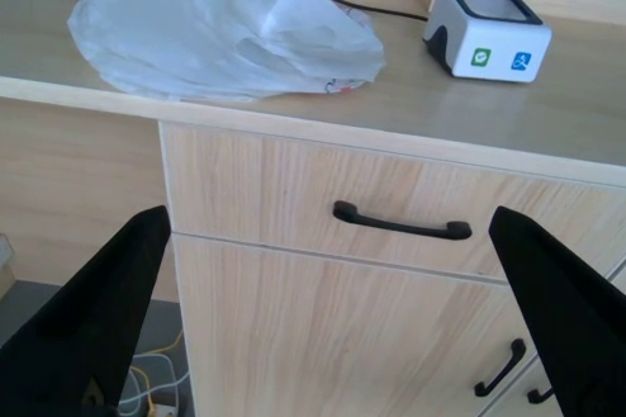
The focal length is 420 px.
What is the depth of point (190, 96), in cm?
34.8
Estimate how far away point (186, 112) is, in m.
0.350
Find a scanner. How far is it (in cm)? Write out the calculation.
Pixel: (488, 36)
Edges: (423, 41), (550, 41)
Apparent span = 550 - 423 = 127 px
Physical span ≈ 11.5 cm
Depth = focal length * physical span / apparent span = 420 * 11.5 / 127 = 38.0 cm
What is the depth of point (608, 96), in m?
0.392
